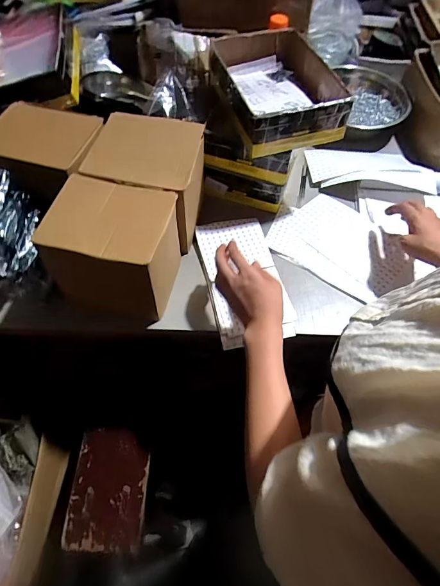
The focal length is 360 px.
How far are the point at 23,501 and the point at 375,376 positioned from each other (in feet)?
2.496

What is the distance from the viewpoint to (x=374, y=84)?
89.1 cm

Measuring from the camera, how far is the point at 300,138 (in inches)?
23.44

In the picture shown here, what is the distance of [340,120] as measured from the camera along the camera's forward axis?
589 millimetres

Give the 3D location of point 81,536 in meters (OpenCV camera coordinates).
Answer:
(-0.265, 0.468, 0.684)

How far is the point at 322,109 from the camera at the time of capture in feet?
1.849

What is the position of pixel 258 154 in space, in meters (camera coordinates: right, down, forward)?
(0.065, -0.237, 0.608)

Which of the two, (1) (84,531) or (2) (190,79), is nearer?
(1) (84,531)

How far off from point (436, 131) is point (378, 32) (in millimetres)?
403

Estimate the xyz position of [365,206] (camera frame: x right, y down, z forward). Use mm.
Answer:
(301, -178, 736)

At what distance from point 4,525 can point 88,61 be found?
3.272 ft

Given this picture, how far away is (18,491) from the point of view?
71.2cm

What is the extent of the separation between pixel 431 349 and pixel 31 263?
2.112 ft

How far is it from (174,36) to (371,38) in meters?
0.609

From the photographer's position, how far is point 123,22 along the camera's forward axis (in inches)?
33.68

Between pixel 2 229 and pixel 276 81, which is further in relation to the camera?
pixel 276 81

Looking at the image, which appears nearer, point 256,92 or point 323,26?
point 256,92

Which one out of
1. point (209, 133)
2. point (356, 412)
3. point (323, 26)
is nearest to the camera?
point (356, 412)

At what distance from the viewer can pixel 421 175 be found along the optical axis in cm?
73.6

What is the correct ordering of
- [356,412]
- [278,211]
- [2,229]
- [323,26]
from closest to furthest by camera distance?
[356,412]
[2,229]
[278,211]
[323,26]

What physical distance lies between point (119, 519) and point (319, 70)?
3.140ft

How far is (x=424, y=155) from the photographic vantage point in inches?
32.26

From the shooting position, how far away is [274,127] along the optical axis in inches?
22.17
